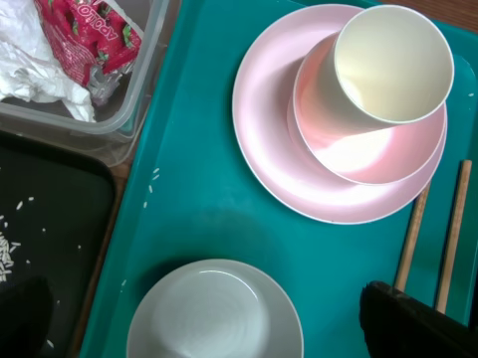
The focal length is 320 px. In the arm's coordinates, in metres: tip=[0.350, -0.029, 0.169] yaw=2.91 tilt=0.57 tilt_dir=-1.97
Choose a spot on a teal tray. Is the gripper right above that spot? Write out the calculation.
Teal tray: at (212, 217)
Spot straight below the gripper: (184, 243)
Error right in the picture ~ 0.023 m
Error up in the picture ~ 0.021 m
Picture right, in the arm's axes = (cos(yaw), sin(yaw)) = (cos(2.91), sin(2.91)) = (-0.973, 0.230)
Picture up, in the arm's axes = (-sin(yaw), cos(yaw)) = (-0.230, -0.973)
Move = error right * picture right + error up * picture up = 0.023 * (-0.973, 0.230) + 0.021 * (-0.230, -0.973) = (-0.027, -0.015) m
Goal = tip + move = (0.350, -0.029) + (-0.027, -0.015) = (0.323, -0.044) m
Length of the move = sqrt((-0.027)**2 + (-0.015)**2) = 0.031 m
Lined up (within 0.02 m)? 0.031 >= 0.02, so no
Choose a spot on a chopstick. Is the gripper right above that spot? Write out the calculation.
Chopstick: at (467, 164)
Spot straight below the gripper: (184, 243)
Error right in the picture ~ 0.257 m
Error up in the picture ~ 0.070 m
Picture right, in the arm's axes = (cos(yaw), sin(yaw)) = (cos(2.91), sin(2.91)) = (-0.973, 0.230)
Picture up, in the arm's axes = (-sin(yaw), cos(yaw)) = (-0.230, -0.973)
Move = error right * picture right + error up * picture up = 0.257 * (-0.973, 0.230) + 0.070 * (-0.230, -0.973) = (-0.266, -0.009) m
Goal = tip + move = (0.350, -0.029) + (-0.266, -0.009) = (0.084, -0.038) m
Length of the move = sqrt((-0.266)**2 + (-0.009)**2) = 0.266 m
Lined up (within 0.02 m)? 0.266 >= 0.02, so no
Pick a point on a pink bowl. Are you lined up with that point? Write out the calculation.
Pink bowl: at (378, 157)
Spot straight below the gripper: (184, 243)
Error right in the picture ~ 0.167 m
Error up in the picture ~ 0.073 m
Picture right, in the arm's axes = (cos(yaw), sin(yaw)) = (cos(2.91), sin(2.91)) = (-0.973, 0.230)
Picture up, in the arm's axes = (-sin(yaw), cos(yaw)) = (-0.230, -0.973)
Move = error right * picture right + error up * picture up = 0.167 * (-0.973, 0.230) + 0.073 * (-0.230, -0.973) = (-0.179, -0.033) m
Goal = tip + move = (0.350, -0.029) + (-0.179, -0.033) = (0.171, -0.062) m
Length of the move = sqrt((-0.179)**2 + (-0.033)**2) = 0.182 m
Lined up (within 0.02 m)? 0.182 >= 0.02, so no
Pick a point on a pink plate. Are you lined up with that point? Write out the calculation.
Pink plate: at (339, 202)
Spot straight below the gripper: (184, 243)
Error right in the picture ~ 0.129 m
Error up in the picture ~ 0.034 m
Picture right, in the arm's axes = (cos(yaw), sin(yaw)) = (cos(2.91), sin(2.91)) = (-0.973, 0.230)
Picture up, in the arm's axes = (-sin(yaw), cos(yaw)) = (-0.230, -0.973)
Move = error right * picture right + error up * picture up = 0.129 * (-0.973, 0.230) + 0.034 * (-0.230, -0.973) = (-0.133, -0.003) m
Goal = tip + move = (0.350, -0.029) + (-0.133, -0.003) = (0.217, -0.032) m
Length of the move = sqrt((-0.133)**2 + (-0.003)**2) = 0.133 m
Lined up (within 0.02 m)? 0.133 >= 0.02, so no
